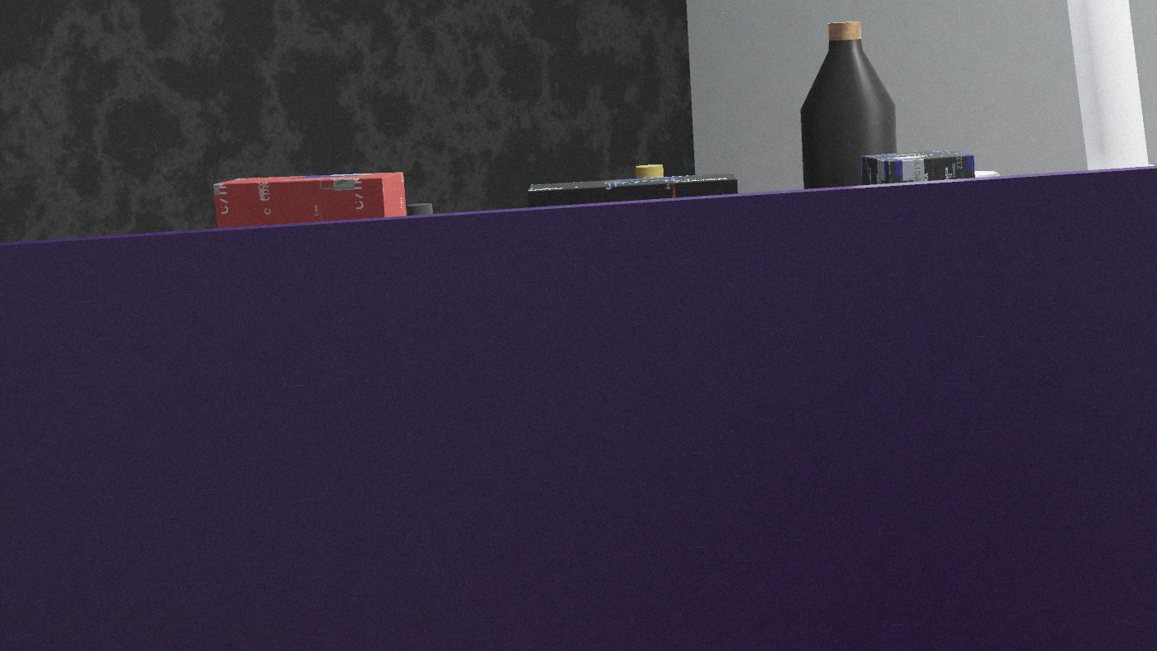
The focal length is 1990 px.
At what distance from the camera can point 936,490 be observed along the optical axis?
147.7cm

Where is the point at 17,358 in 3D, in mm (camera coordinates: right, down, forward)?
(-399, 23, 1413)

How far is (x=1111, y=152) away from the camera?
199.7 centimetres

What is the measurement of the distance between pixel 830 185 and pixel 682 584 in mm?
503

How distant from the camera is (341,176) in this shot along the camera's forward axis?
181.6cm

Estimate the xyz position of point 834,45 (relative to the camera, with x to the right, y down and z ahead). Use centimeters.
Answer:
(23.6, -25.9, 183.5)

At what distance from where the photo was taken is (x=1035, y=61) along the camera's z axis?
16.348ft

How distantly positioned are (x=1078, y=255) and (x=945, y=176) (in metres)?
0.180

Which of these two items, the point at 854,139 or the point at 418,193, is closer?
the point at 854,139

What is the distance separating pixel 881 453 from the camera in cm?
147.0

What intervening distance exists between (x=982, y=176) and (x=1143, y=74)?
264.4cm

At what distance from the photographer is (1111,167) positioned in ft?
6.560

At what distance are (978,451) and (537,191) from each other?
0.448m

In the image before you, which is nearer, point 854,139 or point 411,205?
point 854,139

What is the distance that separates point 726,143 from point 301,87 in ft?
4.642

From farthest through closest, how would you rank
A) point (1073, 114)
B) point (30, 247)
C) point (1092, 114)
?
point (1073, 114) > point (1092, 114) > point (30, 247)

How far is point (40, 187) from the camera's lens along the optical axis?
177.17 inches

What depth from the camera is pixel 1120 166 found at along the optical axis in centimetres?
199.6

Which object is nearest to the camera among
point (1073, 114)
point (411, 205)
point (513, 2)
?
point (411, 205)

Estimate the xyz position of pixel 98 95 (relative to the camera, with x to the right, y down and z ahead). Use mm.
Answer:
(-1107, -531, 4580)

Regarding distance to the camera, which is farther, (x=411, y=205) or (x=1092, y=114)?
(x=411, y=205)

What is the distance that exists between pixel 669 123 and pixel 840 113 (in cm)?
404.2

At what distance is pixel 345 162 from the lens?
506.3 cm
